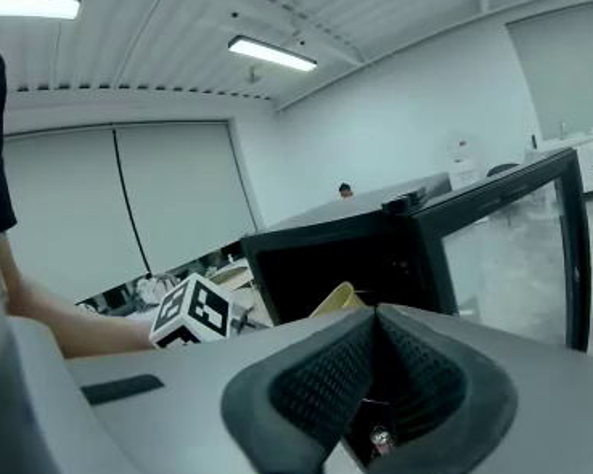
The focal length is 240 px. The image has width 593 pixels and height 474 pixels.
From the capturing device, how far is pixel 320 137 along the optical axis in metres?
4.005

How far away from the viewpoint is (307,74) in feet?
11.739

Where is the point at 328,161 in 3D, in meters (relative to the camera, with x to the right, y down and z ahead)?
(0.509, -1.284, 4.034)

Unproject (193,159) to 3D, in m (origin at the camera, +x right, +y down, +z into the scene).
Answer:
(-1.579, -1.077, 3.620)

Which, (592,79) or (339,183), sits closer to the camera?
(592,79)

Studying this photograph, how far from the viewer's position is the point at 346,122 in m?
3.603

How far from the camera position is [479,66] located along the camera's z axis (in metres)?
2.035

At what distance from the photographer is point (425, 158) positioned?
2.948m

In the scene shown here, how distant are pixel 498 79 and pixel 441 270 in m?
3.539

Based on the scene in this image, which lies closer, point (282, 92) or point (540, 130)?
point (540, 130)

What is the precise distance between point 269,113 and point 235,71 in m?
1.394

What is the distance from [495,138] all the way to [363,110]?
204.8cm

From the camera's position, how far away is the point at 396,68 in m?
2.792

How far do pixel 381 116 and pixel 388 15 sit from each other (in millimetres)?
1466

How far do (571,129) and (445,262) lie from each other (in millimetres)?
3639

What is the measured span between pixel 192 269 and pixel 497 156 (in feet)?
14.738

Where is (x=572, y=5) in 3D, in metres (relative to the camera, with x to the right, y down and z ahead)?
(3.315, -2.932, 0.814)

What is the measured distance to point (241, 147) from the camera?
397.5 centimetres

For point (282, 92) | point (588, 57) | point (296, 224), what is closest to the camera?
point (296, 224)

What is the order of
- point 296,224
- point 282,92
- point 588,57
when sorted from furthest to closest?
1. point 282,92
2. point 588,57
3. point 296,224

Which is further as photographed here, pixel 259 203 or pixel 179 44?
pixel 259 203

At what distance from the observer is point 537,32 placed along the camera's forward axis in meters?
1.351

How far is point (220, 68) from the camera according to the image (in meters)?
2.825
